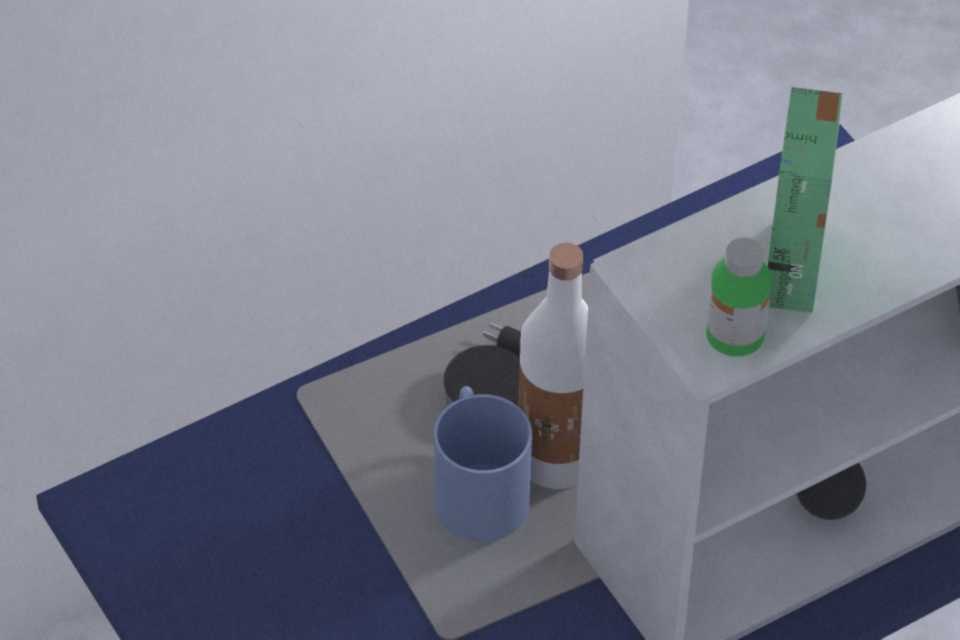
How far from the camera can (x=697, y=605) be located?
2916 mm

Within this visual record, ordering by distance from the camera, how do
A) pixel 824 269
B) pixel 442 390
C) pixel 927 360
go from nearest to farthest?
pixel 824 269 → pixel 927 360 → pixel 442 390

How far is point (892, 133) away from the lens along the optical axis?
9.015ft

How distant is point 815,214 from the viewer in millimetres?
2525

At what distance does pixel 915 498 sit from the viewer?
2994 millimetres

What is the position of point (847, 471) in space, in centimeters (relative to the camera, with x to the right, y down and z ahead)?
(34.1, 14.1, 293.4)

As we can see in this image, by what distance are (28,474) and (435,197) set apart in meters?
0.546

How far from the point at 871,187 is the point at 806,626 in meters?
0.449

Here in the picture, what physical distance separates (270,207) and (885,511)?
789 mm

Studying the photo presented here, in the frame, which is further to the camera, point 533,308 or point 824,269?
point 533,308

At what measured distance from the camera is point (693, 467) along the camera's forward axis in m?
2.633

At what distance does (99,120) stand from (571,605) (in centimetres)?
68.7

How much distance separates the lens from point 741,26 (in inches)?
171.09

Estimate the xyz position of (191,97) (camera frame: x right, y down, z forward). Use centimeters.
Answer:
(-29.1, -22.5, 319.1)

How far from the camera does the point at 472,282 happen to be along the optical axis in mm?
3694

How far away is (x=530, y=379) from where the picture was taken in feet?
9.508

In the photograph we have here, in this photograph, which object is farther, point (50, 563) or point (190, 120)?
point (50, 563)
